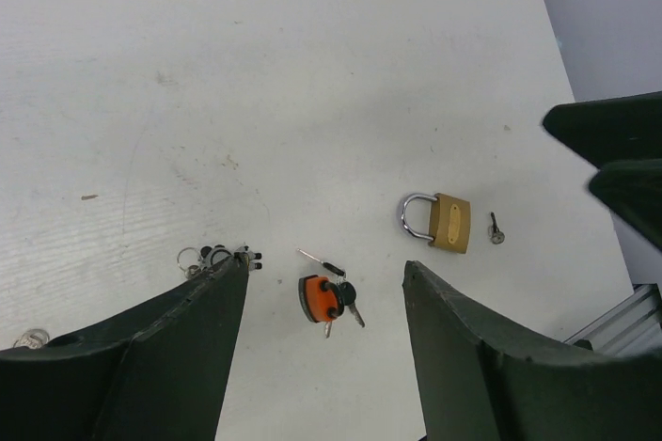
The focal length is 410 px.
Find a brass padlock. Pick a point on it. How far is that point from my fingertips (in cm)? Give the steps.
Where the fingertips would meet: at (323, 266), depth ≈ 14.9 cm
Brass padlock: at (449, 225), depth ≈ 49.2 cm
Ahead = object depth − fingertip depth = 49.2 − 14.9 = 34.3 cm
Right of the fingertips ≈ 14.0 cm
Down from the fingertips ≈ -1.1 cm
Distance = √(ahead² + right² + down²) = √(34.3² + 14.0² + (-1.1)²) = 37.1 cm
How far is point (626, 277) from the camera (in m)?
0.665
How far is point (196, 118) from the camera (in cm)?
39.3
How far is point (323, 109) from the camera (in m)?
0.456
